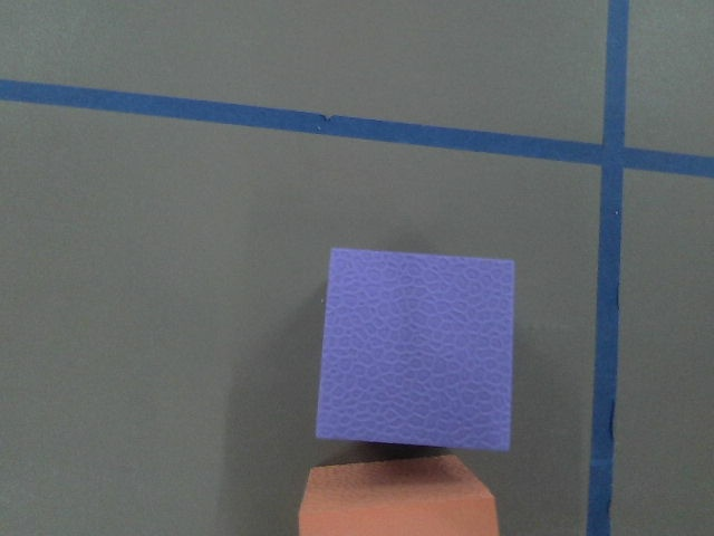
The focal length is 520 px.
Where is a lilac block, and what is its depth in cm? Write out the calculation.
Position in the image: (417, 345)
Edge pixels: (323, 342), (511, 356)
Apparent span = √((511 − 323)² + (356 − 342)²) = 189 px
Real span ≈ 5.9 cm
Depth = focal length × real span / apparent span = 520 × 5.9 / 189 = 16.2 cm
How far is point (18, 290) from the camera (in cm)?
22.5
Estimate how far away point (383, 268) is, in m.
0.166
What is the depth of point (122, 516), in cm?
21.3
